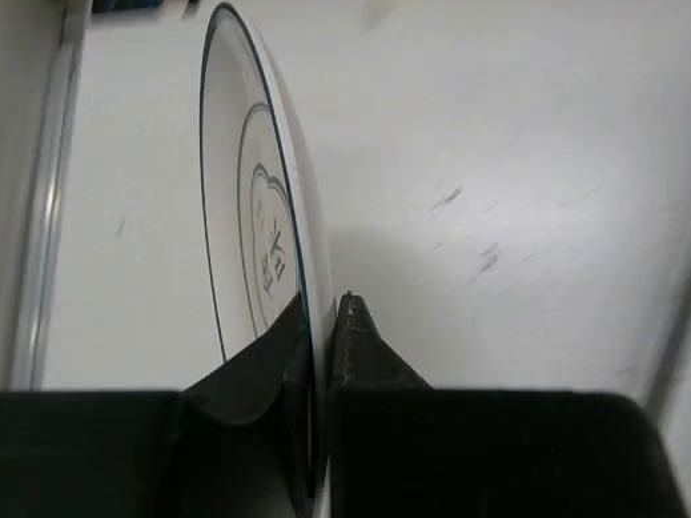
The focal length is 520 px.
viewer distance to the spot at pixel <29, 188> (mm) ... 462
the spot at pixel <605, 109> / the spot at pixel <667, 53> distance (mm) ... 52
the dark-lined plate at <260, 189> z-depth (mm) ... 181
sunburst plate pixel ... no sunburst plate visible
